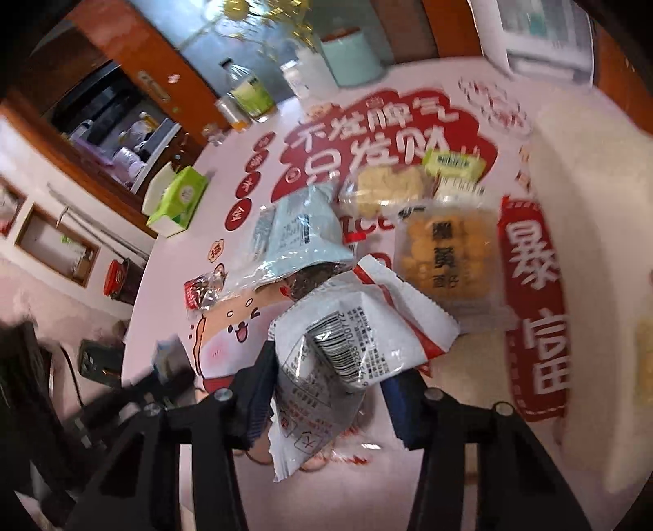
Query: What's the depth of point (418, 187) in this frame? In cm, please.
Result: Around 21.7 centimetres
Query: Tell me the distance from the viewpoint to point (216, 359). In cm, please.
Result: Around 27.0 centimetres
Query: Which is closer to the camera if you compare point (207, 246) and point (255, 92)?
Result: Point (207, 246)
Query: camera to point (355, 112) longer than camera to point (336, 441)?
Result: Yep
Query: Point (355, 112) is how far from point (418, 187)? In cm, please.
Result: Around 25.5 centimetres
Query: Guess how far point (423, 216) is from the lens. In cm, please.
Result: Around 18.3 centimetres
